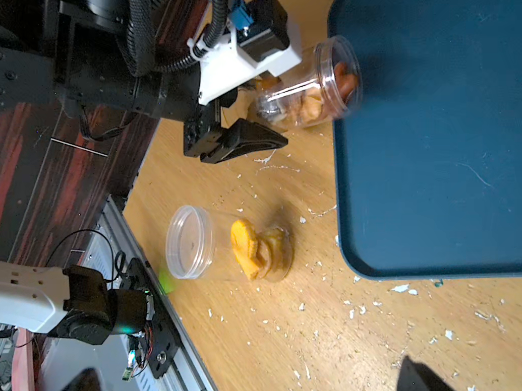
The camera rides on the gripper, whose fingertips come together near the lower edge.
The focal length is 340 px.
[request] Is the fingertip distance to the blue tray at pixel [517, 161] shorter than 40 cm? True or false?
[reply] True.
